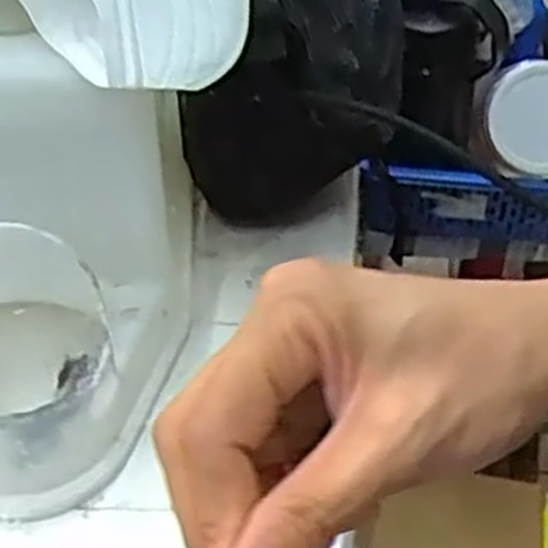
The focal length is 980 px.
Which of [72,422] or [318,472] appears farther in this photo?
[72,422]

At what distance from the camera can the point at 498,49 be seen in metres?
0.79

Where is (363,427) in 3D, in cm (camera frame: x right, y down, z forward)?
(2.2, 3.7, 24.1)

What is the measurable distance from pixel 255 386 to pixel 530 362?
0.230 feet

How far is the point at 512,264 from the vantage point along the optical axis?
3.092 feet

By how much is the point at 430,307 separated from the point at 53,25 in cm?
22.9

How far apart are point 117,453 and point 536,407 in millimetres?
240

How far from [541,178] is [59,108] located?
0.53 meters

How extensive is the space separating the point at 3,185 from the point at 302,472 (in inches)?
9.90

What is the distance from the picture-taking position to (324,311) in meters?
0.24

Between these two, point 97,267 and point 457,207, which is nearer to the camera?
point 97,267

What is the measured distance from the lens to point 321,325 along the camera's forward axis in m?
0.24

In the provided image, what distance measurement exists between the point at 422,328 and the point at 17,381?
0.844 ft

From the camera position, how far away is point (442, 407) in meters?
0.24

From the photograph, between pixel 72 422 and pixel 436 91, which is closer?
pixel 72 422

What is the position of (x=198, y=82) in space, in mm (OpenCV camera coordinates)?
(-32, -80, 412)

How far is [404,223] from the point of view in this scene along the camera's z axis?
0.89 metres

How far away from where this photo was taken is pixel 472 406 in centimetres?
24.1

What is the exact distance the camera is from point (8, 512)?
426 millimetres

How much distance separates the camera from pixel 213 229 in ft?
1.91

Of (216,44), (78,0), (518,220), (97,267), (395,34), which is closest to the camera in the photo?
(78,0)

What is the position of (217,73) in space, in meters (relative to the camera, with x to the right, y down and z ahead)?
(-0.024, -0.086, 0.421)

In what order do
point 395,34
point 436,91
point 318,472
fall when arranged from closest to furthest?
point 318,472 → point 395,34 → point 436,91
